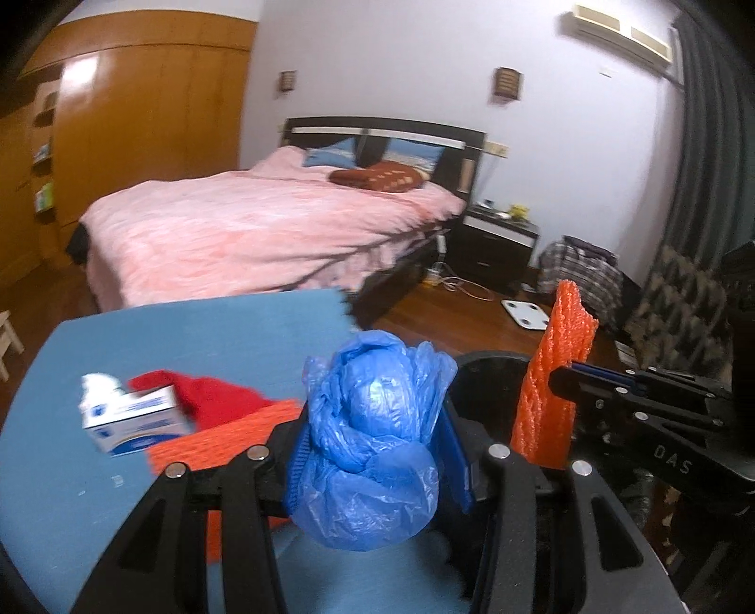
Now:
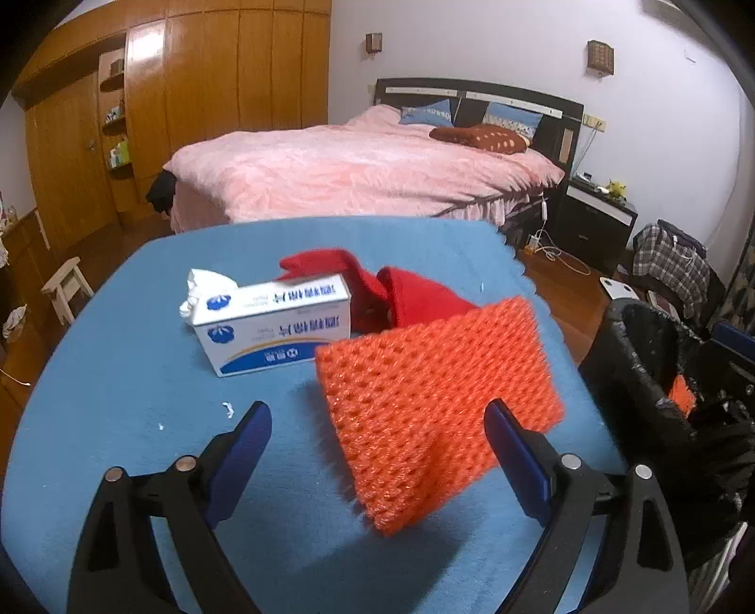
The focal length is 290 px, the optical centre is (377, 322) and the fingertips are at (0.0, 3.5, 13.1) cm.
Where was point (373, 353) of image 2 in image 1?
[176, 451]
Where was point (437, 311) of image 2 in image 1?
[231, 413]
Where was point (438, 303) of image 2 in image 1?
[234, 406]
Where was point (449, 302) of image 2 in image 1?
[244, 403]
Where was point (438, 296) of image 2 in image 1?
[236, 399]
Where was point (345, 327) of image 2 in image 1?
[177, 424]
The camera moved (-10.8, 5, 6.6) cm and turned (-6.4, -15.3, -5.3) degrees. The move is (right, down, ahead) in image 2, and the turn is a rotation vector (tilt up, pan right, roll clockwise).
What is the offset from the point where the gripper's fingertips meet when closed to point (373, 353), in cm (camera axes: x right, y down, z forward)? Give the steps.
Same point in image 1: (176, 451)
Lens distortion: too large to triangulate
Depth ≈ 14.4 cm
Right of the camera = (x − centre x) × depth / focal length = (373 − 377) × 14.4 / 290 = -0.2 cm
Down from the camera = (y − centre y) × depth / focal length = (353 − 322) × 14.4 / 290 = 1.5 cm
Offset = (right, down, depth) − fingertips = (-0.2, 1.5, 14.4) − (0.0, 3.5, 13.1) = (-0.2, -2.0, 1.3) cm
Between the fingers? no
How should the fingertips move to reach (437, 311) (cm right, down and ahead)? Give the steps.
Same point in image 1: (231, 413)
Lens distortion: too large to triangulate
Depth ≈ 18.4 cm
Right of the camera = (x − centre x) × depth / focal length = (437 − 377) × 18.4 / 290 = 3.8 cm
Down from the camera = (y − centre y) × depth / focal length = (311 − 322) × 18.4 / 290 = -0.7 cm
Offset = (right, down, depth) − fingertips = (3.8, -0.7, 18.4) − (0.0, 3.5, 13.1) = (3.8, -4.2, 5.3) cm
Between the fingers? no
